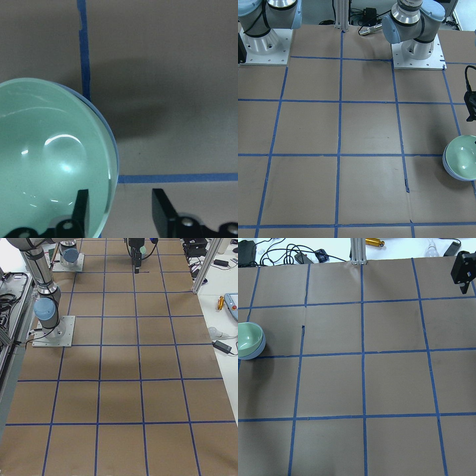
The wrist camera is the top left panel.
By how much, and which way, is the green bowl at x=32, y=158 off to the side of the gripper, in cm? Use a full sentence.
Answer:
The left/right gap between the gripper fingers and the green bowl at x=32, y=158 measures 9.3 cm left.
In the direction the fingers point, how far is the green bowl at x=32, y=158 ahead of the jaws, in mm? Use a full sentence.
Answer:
For the fingertips to be even with the green bowl at x=32, y=158, the arm must advance 100 mm.
